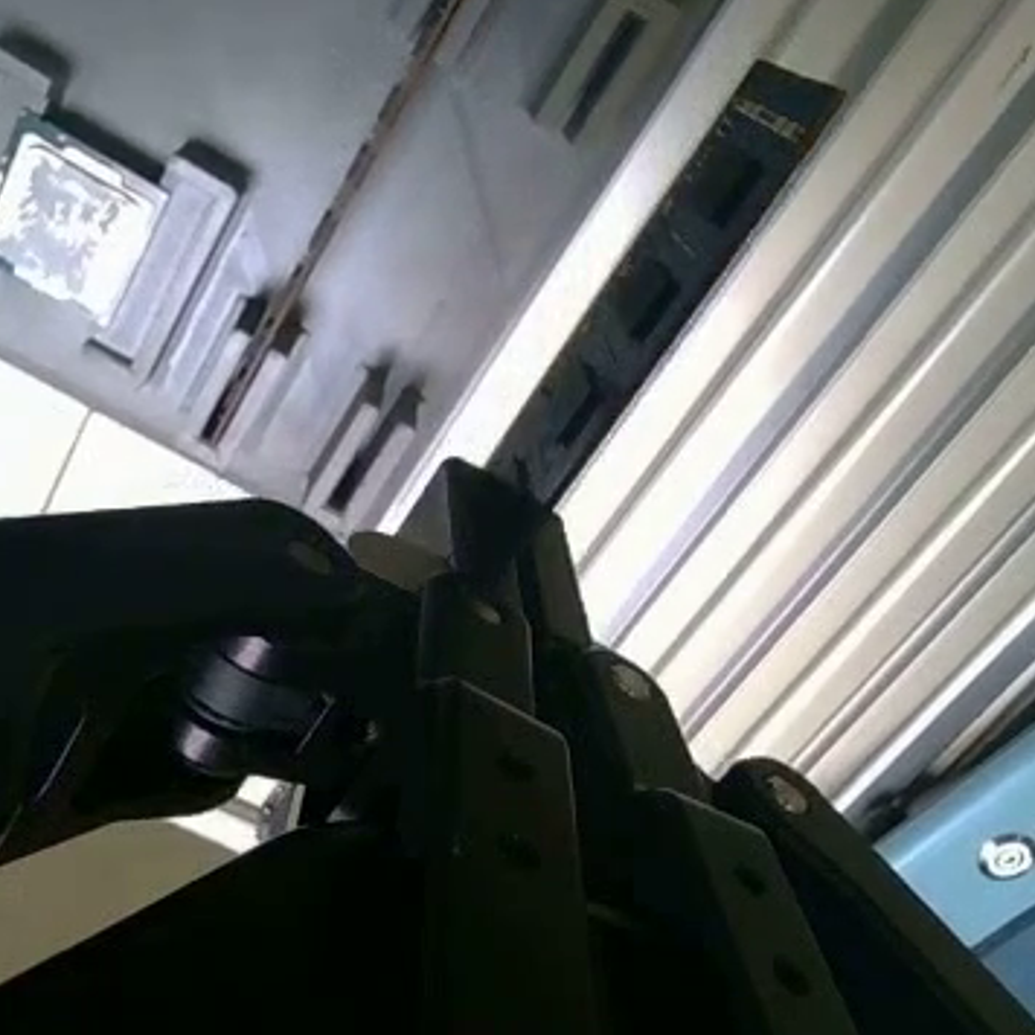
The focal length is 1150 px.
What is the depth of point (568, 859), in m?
0.082
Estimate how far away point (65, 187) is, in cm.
26.7
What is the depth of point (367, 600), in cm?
11.3
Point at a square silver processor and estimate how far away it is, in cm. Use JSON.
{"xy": [71, 216], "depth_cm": 27.0}
